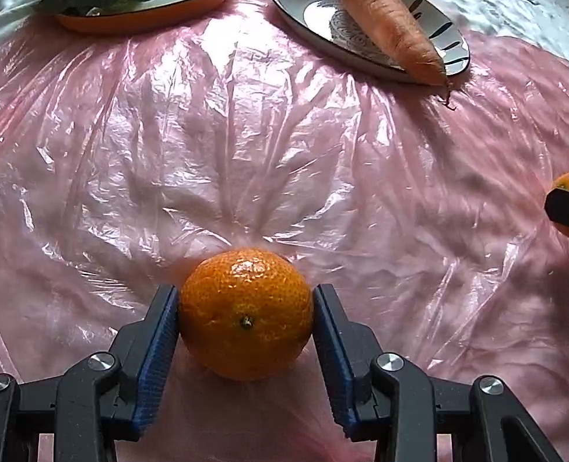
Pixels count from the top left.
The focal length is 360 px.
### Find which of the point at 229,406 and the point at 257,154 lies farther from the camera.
the point at 257,154

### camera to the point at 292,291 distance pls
about 4.2in

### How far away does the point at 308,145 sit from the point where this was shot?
about 6.8in

